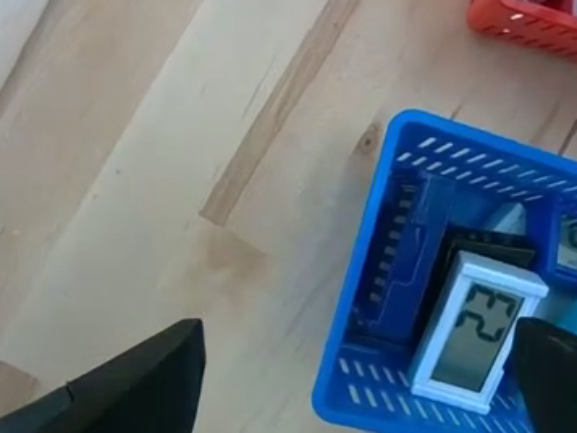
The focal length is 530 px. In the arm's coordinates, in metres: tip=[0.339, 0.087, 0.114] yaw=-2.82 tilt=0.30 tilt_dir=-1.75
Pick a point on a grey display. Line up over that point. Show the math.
Grey display: pixel (477, 335)
Spot straight below the gripper: (296, 266)
Error right in the picture: about 0.070 m
Error up in the picture: about -0.025 m
Picture right, in the arm's axes = (cos(yaw), sin(yaw)) = (cos(-2.82), sin(-2.82)) = (-0.949, -0.316)
Picture up, in the arm's axes = (-sin(yaw), cos(yaw)) = (0.316, -0.949)
Move = error right * picture right + error up * picture up = 0.070 * (-0.949, -0.316) + (-0.025) * (0.316, -0.949) = (-0.074, 0.002) m
Goal = tip + move = (0.339, 0.087) + (-0.074, 0.002) = (0.265, 0.089) m
Distance to move = sqrt((-0.074)^2 + 0.002^2) = 0.074 m
Lined up before moving (within 0.02 m)? 0.074 >= 0.02, so no
